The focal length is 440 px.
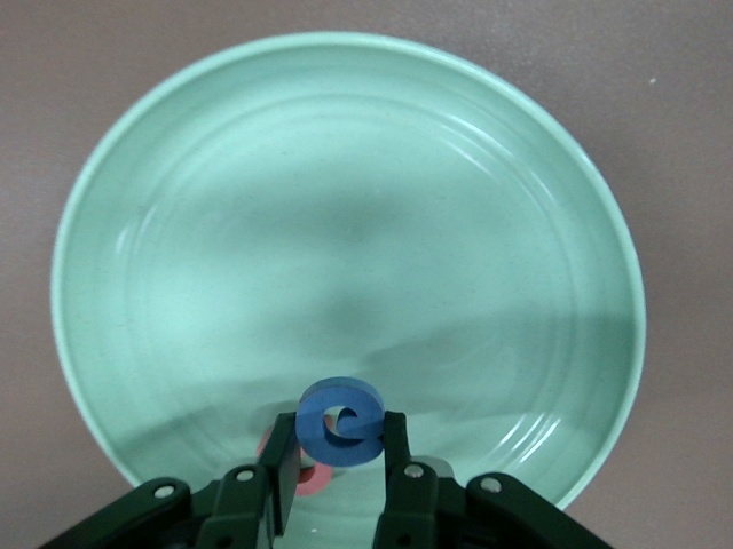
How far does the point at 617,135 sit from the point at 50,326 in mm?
229

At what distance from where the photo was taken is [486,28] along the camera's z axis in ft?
0.458

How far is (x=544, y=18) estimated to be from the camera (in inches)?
5.40

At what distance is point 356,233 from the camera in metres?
0.160

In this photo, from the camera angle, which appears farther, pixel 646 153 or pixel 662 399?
pixel 662 399

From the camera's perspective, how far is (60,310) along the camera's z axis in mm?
155

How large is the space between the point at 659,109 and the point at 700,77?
0.014 m

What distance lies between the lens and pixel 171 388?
18.1 cm

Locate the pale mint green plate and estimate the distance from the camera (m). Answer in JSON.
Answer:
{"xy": [345, 206], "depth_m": 0.158}

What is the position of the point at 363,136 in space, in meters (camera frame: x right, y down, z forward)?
(-0.002, -0.047, 0.150)

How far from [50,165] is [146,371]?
0.282 feet

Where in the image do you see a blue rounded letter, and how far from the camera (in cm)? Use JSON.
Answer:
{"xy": [340, 422], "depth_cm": 14.8}

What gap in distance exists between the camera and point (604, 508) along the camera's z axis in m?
0.186

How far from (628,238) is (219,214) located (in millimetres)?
136

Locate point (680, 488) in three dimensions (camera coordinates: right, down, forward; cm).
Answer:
(12.8, 8.7, 18.0)

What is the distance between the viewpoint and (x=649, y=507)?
184 millimetres

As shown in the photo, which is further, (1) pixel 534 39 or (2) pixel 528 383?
(2) pixel 528 383

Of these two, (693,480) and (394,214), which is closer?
(394,214)

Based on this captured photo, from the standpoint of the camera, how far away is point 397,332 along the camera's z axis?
0.169 meters

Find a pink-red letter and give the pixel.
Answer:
(300, 471)
